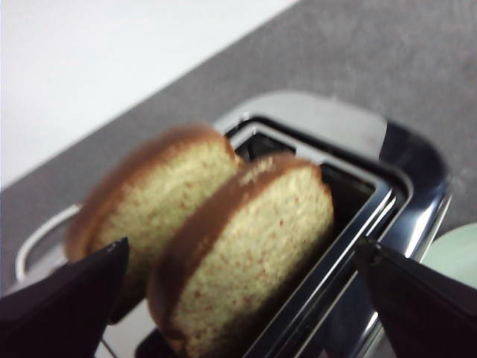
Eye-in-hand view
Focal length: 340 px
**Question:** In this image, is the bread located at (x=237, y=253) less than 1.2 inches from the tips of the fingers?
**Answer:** Yes

